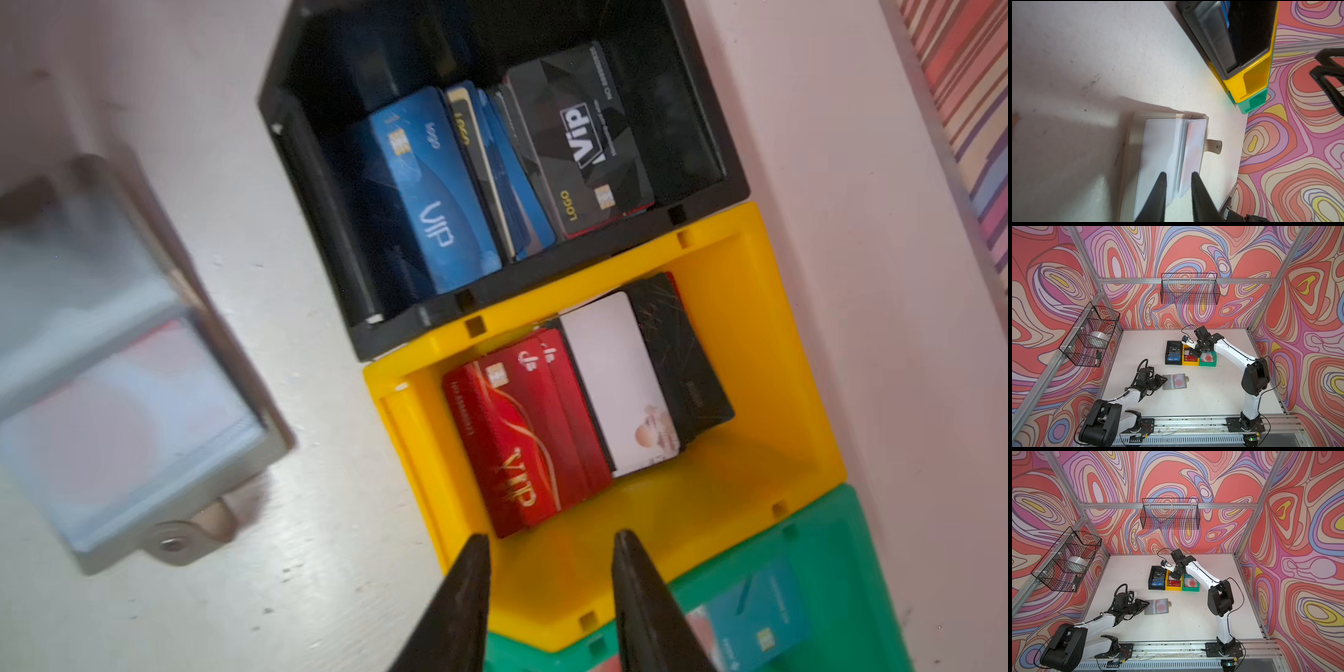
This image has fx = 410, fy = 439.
> Compute the distance from the fingertips to the yellow bin at (x=749, y=242). [centimeters] Round it. Say it as you would aloud.
Thirteen centimetres.
> From the fingertips, how far forward (along the gripper axis) is the red VIP card at (x=516, y=445) (centimeters)? Round it. Say it as you would aloud.
Ten centimetres.
> Is the red VIP card at (x=516, y=445) on the gripper's line, within 3 centimetres?
No.
